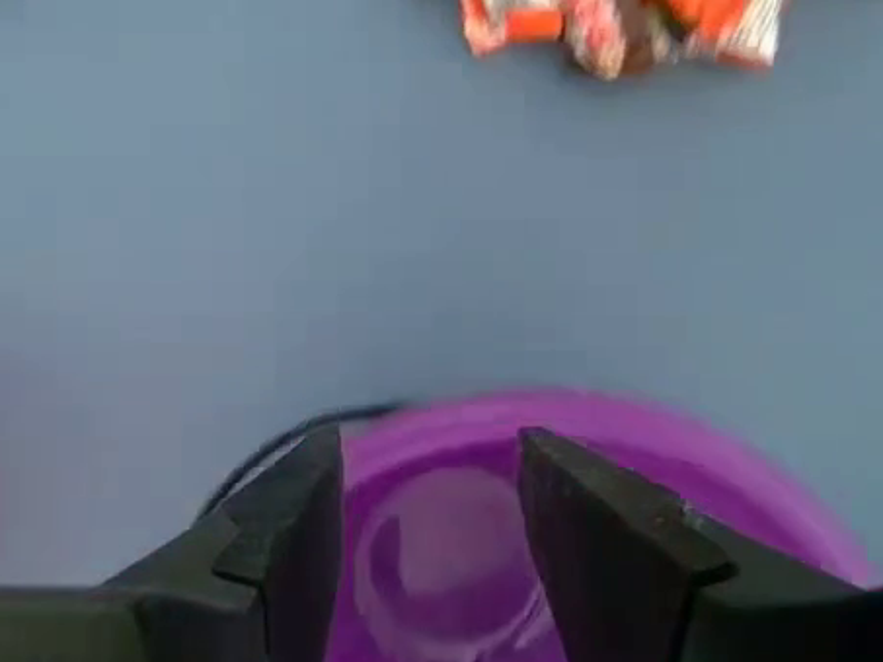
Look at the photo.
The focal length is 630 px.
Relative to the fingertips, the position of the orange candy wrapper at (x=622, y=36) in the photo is higher.
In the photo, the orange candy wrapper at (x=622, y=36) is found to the right of the gripper.
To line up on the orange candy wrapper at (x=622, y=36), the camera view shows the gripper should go up.
